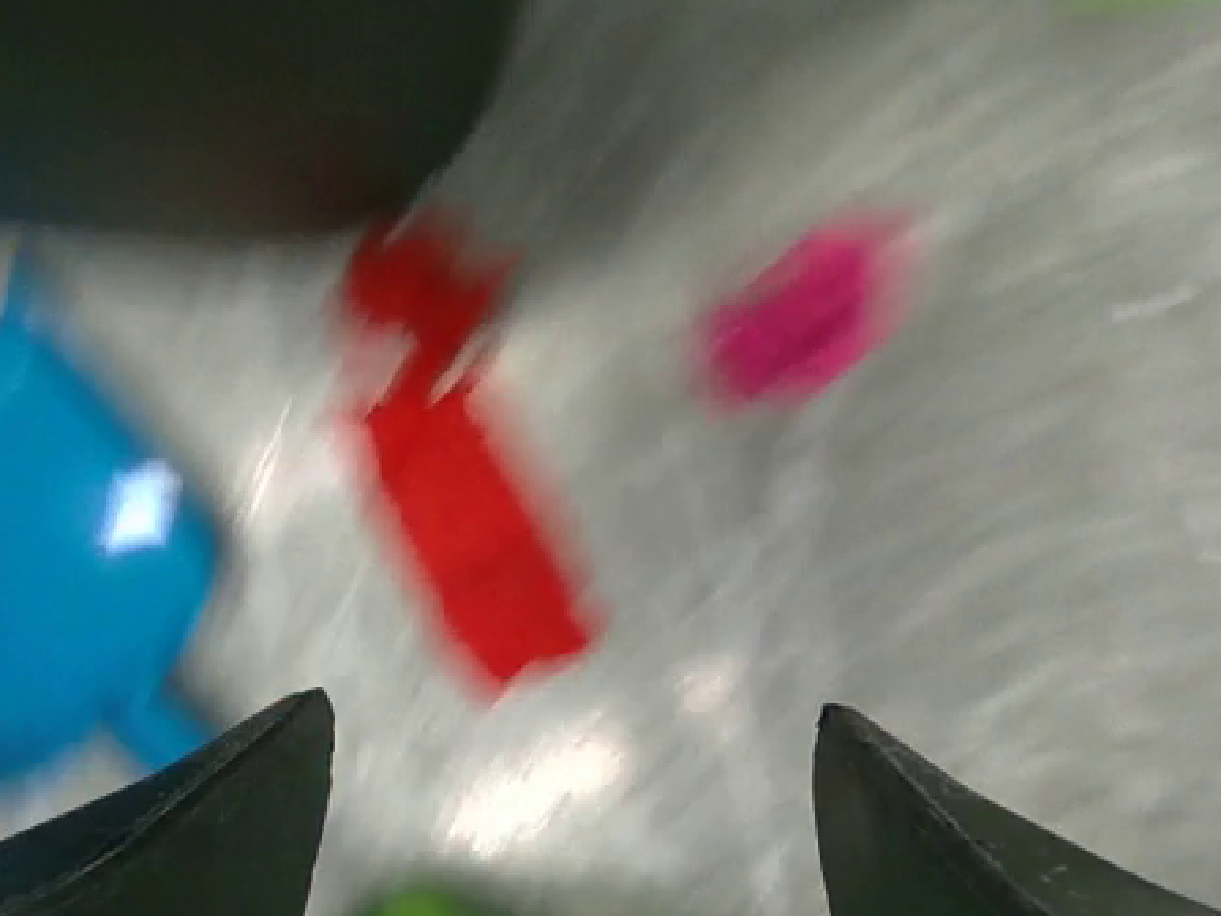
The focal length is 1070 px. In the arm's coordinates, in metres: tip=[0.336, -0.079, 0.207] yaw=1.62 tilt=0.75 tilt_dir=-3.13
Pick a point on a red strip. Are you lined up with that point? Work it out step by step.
Red strip: at (505, 601)
Spot straight below the gripper: (582, 570)
Error right in the image ~ -0.025 m
Error up in the image ~ -0.010 m
Image right, in the arm's axes = (cos(yaw), sin(yaw)) = (cos(1.62), sin(1.62)) = (-0.049, 0.999)
Image up, in the arm's axes = (-sin(yaw), cos(yaw)) = (-0.999, -0.049)
Move = error right * image right + error up * image up = -0.025 * (-0.049, 0.999) + (-0.010) * (-0.999, -0.049) = (0.011, -0.024) m
New position = tip + move = (0.336, -0.079) + (0.011, -0.024) = (0.347, -0.103) m
Length of the move = sqrt(0.011**2 + (-0.024)**2) = 0.026 m
Lined up (within 0.02 m)? 0.026 >= 0.02, so no
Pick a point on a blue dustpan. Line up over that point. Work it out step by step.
Blue dustpan: at (4, 582)
Spot straight below the gripper: (582, 570)
Error right in the image ~ -0.181 m
Error up in the image ~ -0.004 m
Image right, in the arm's axes = (cos(yaw), sin(yaw)) = (cos(1.62), sin(1.62)) = (-0.049, 0.999)
Image up, in the arm's axes = (-sin(yaw), cos(yaw)) = (-0.999, -0.049)
Move = error right * image right + error up * image up = -0.181 * (-0.049, 0.999) + (-0.004) * (-0.999, -0.049) = (0.013, -0.181) m
New position = tip + move = (0.336, -0.079) + (0.013, -0.181) = (0.349, -0.260) m
Length of the move = sqrt(0.013**2 + (-0.181)**2) = 0.181 m
Lined up already (within 0.02 m)? 0.181 >= 0.02, so no
